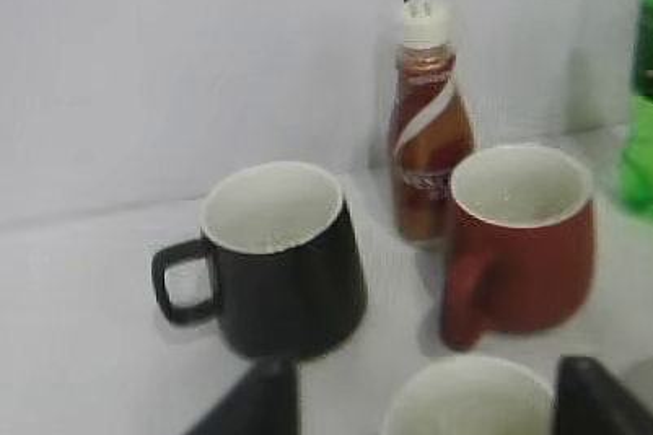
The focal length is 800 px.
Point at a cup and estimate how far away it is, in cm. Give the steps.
Position in the image: (308, 295)
Opposite edges: (154, 291), (356, 245)
Apparent size = √((356 - 154)² + (291 - 245)²) = 207 px
True size ≈ 11.4 cm
Distance = focal length · true size / apparent size = 800 · 11.4 / 207 = 44.1 cm
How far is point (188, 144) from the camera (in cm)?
57.2
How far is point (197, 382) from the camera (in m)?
0.46
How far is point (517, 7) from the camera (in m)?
0.56
